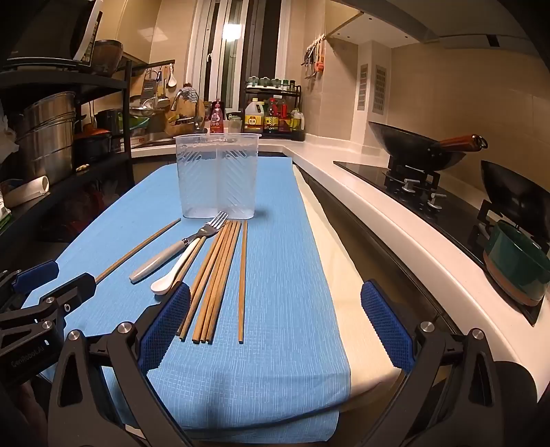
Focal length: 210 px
The depth at the grey handle seen at (172, 253) is 26.9 centimetres.
The depth at the white spoon seen at (175, 272) is 23.9 centimetres.
The depth at the lone chopstick seen at (132, 252) is 26.9 centimetres.
The depth at the blue cloth seen at (282, 268) is 27.3 centimetres.
The depth at the spot at (165, 375) is 12.7 centimetres.
The depth at the spot at (373, 277) is 26.4 centimetres.
